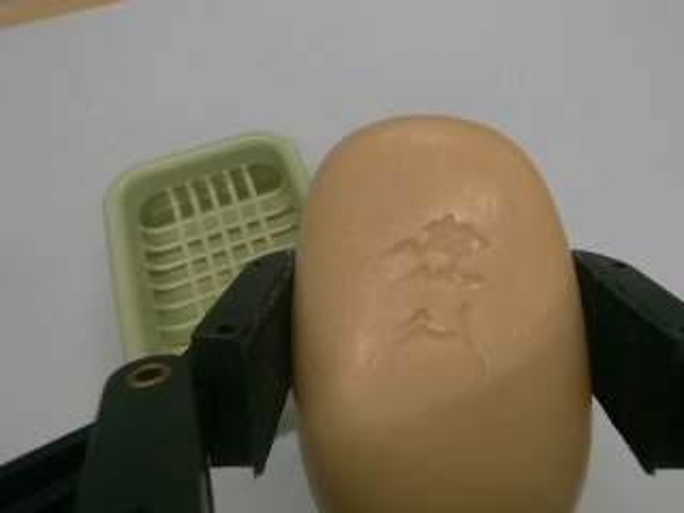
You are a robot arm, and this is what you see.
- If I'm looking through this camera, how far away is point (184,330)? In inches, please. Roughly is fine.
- The camera is 7 inches from point (184,330).
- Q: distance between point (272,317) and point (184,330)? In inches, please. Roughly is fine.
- 5 inches or so.
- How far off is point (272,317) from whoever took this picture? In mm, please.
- The camera is 79 millimetres from point (272,317).
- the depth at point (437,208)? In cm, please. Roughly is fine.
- 8 centimetres.
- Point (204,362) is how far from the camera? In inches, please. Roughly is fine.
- The camera is 3 inches from point (204,362).
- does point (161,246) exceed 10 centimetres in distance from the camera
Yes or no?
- yes
